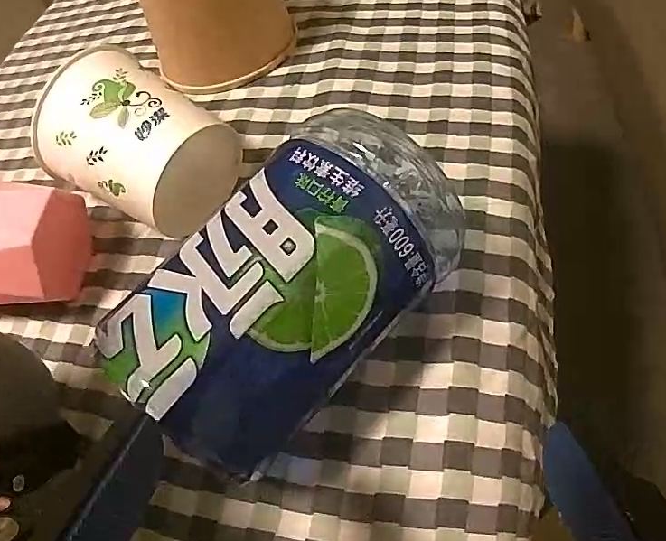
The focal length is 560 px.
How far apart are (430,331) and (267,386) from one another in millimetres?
75

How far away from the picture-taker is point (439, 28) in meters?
0.300

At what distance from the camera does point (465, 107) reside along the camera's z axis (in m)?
0.259

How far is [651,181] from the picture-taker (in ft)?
1.869

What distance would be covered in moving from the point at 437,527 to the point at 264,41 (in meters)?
0.255

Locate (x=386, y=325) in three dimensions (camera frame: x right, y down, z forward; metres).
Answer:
(0.016, 0.016, 0.164)

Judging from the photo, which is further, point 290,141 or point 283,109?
point 283,109

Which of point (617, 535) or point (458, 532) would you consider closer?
point (617, 535)

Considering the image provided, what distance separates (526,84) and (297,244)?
186 millimetres

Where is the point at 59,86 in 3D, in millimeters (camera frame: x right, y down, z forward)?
(-123, -82, 218)

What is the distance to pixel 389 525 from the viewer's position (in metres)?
0.163

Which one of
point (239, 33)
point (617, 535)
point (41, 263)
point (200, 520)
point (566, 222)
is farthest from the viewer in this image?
point (566, 222)

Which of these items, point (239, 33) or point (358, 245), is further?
point (239, 33)

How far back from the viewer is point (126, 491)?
0.090 metres

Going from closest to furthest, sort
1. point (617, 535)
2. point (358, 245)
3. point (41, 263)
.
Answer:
point (617, 535)
point (358, 245)
point (41, 263)

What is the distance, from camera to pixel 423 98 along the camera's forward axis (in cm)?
26.7

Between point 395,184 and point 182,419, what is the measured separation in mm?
86

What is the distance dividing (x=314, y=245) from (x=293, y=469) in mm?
81

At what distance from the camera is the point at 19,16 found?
4.359 ft

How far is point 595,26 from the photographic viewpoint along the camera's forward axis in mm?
717

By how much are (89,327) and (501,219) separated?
0.594 ft

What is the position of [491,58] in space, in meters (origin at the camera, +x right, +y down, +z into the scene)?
(0.084, -0.114, 0.276)

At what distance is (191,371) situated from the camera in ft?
0.444
